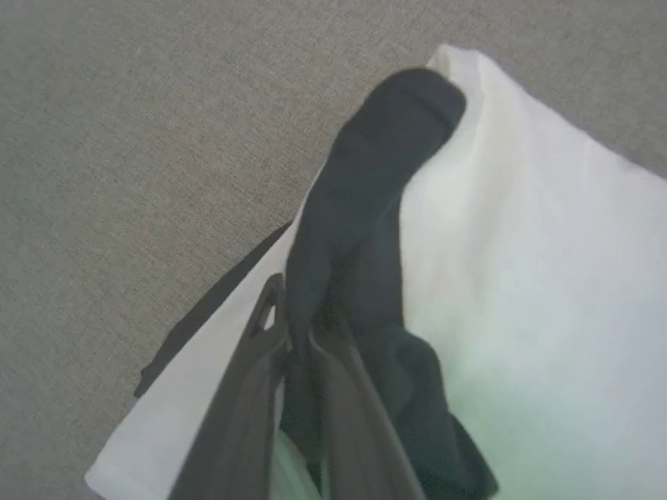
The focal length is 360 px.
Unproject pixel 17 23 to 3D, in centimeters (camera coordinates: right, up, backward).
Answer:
(-19.1, 13.9, -18.5)

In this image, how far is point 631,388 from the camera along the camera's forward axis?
0.145 metres

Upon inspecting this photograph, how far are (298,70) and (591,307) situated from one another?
158mm

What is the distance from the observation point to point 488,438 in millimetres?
144

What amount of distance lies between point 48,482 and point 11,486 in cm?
2.5

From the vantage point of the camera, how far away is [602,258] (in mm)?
151

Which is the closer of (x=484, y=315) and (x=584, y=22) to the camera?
(x=484, y=315)

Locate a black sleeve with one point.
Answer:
(377,180)

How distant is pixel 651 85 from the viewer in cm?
16.5

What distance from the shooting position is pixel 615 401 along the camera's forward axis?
144mm

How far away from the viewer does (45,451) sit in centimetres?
13.9

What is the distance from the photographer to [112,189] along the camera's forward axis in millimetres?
156

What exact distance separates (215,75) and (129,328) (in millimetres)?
126

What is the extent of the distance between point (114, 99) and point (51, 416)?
0.509ft

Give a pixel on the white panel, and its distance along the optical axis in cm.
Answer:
[544, 245], 15.0 cm

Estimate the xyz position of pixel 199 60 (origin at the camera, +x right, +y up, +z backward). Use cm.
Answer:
(-6.7, 9.5, -17.0)

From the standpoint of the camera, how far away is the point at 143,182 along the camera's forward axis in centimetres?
15.5

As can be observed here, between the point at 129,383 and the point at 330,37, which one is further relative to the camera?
the point at 330,37

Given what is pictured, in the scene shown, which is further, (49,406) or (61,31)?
(61,31)
